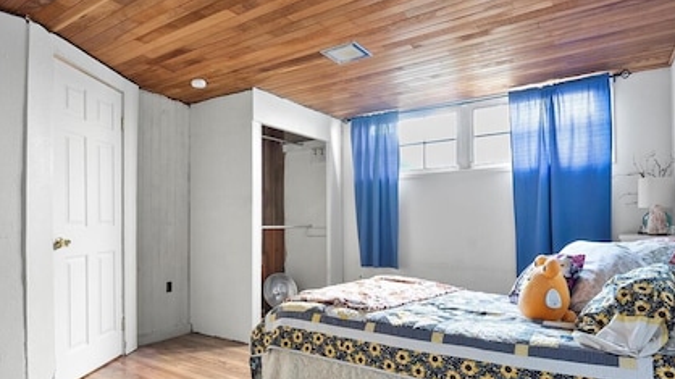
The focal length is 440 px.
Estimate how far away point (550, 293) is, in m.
2.221
